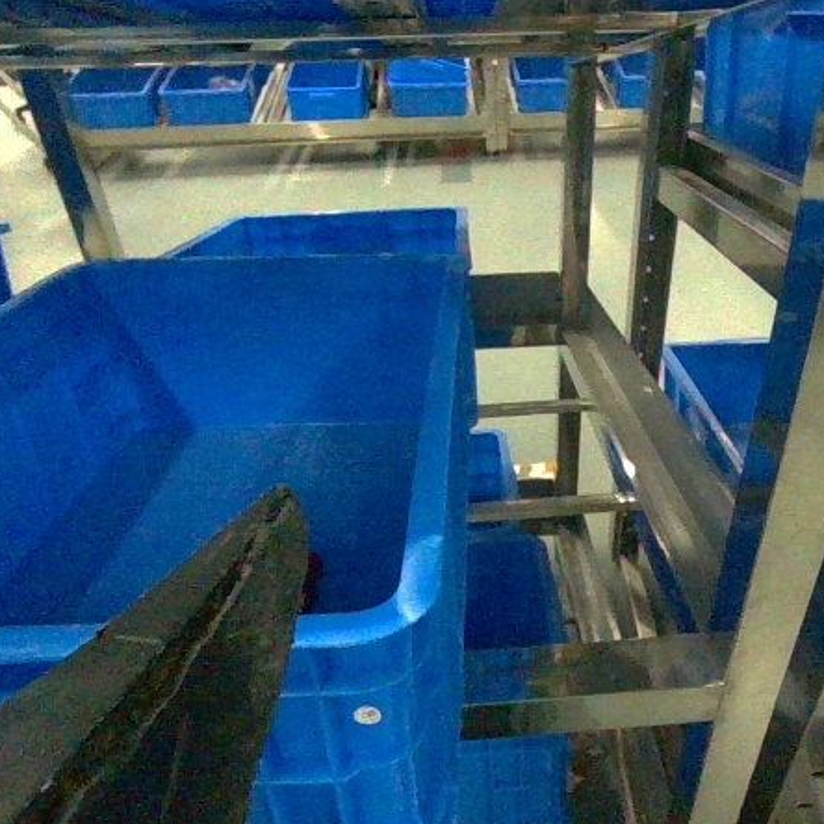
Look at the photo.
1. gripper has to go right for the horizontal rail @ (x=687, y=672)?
yep
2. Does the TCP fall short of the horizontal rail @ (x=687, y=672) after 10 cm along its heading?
yep
